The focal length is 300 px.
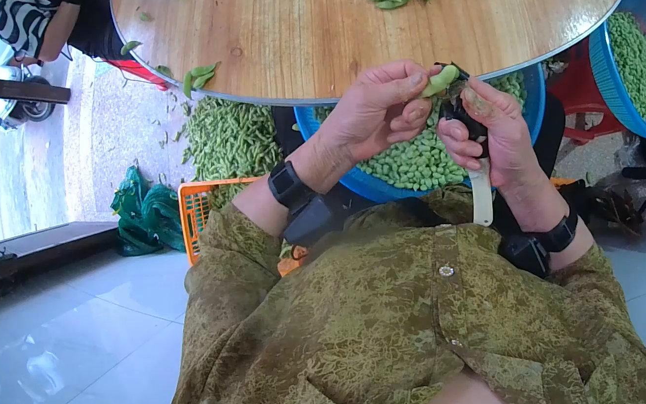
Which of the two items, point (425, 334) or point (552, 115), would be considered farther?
point (552, 115)

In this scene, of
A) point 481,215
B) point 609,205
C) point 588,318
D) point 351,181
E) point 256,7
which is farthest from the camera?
point 609,205

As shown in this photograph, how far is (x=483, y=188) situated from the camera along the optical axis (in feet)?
0.913

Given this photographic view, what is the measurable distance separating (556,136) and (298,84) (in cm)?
55.0

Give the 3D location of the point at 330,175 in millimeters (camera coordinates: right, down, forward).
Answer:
(8, -28, 319)

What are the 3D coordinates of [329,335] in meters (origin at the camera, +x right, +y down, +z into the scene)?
(0.001, 0.090, 0.191)

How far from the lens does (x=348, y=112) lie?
0.270m

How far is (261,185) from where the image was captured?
325 millimetres

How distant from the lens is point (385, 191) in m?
0.480

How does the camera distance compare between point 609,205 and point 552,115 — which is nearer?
point 552,115

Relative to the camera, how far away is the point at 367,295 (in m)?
0.219

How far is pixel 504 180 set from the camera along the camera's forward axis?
263 mm

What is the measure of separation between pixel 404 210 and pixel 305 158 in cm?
16.9

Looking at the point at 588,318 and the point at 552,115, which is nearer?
the point at 588,318

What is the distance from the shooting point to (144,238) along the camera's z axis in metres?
1.280

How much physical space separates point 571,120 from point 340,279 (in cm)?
116.2

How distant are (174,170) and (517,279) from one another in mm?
1407

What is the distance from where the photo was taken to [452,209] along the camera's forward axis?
387 millimetres

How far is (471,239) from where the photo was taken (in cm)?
27.6

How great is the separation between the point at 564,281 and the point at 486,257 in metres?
0.155

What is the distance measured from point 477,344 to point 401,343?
5.4 cm

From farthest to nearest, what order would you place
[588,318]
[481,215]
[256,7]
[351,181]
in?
1. [351,181]
2. [256,7]
3. [481,215]
4. [588,318]

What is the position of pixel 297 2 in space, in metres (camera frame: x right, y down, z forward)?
(-0.045, -0.251, 0.325)
